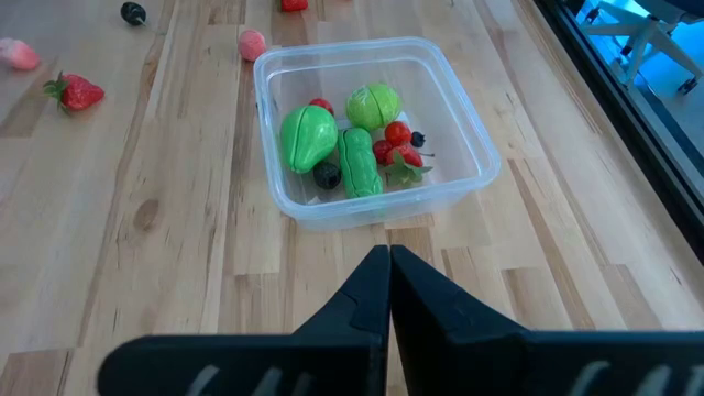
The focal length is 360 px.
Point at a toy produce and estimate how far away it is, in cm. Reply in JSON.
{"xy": [309, 128], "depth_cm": 30.2}
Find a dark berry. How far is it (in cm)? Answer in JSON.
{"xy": [326, 172], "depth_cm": 31.4}
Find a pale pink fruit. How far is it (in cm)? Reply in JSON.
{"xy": [18, 54], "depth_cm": 35.3}
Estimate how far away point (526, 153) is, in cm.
36.7
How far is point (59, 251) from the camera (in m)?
0.274
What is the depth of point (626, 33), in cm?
211.6
